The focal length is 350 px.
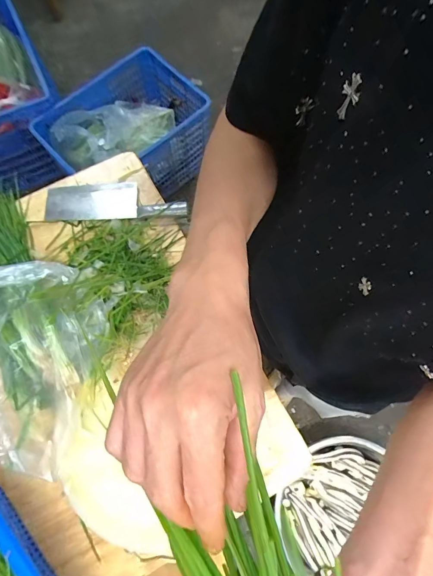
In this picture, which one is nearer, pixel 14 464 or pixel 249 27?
pixel 14 464

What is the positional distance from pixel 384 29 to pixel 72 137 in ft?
4.595

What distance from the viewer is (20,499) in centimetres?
61.3

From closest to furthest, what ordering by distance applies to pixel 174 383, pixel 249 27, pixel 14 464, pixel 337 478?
1. pixel 174 383
2. pixel 14 464
3. pixel 337 478
4. pixel 249 27

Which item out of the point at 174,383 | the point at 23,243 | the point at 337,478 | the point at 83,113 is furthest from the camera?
the point at 83,113

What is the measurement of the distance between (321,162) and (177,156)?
1273mm

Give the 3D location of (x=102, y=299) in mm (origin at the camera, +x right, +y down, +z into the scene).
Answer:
(-205, 21, 624)

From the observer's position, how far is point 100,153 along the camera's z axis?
53.86 inches

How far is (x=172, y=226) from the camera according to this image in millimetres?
749

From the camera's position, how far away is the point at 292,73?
0.881 ft

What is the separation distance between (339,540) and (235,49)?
7.825 feet

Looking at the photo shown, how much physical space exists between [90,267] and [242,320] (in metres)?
0.521

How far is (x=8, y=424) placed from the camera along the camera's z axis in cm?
61.7

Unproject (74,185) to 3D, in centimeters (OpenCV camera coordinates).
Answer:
(-32.7, -23.6, 79.6)

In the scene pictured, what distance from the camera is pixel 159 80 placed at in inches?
56.65

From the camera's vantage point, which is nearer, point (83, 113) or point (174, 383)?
point (174, 383)

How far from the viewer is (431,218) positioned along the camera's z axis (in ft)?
0.720

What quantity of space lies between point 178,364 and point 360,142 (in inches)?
7.10

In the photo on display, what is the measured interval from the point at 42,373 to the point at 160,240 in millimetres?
346

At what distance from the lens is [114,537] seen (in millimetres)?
557

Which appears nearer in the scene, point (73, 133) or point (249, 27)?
point (73, 133)

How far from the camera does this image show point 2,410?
0.620 meters

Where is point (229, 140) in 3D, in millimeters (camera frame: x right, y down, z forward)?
(12, -142, 332)
